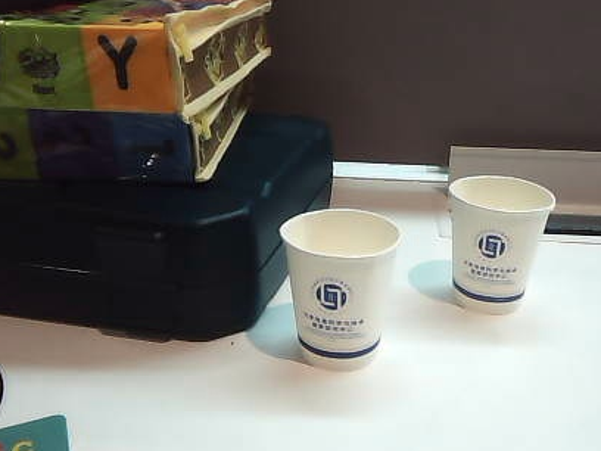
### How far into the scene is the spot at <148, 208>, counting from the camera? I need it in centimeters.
43.9 cm, roughly.

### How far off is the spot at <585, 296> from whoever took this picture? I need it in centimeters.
It's roughly 50.6 cm from the lens.

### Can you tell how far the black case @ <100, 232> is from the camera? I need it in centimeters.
43.9 cm.

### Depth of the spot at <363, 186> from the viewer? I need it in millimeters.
About 741 mm.

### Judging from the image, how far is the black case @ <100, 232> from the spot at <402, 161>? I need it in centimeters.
About 39.1 cm, straight-line.

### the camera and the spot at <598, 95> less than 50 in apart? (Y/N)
Y.

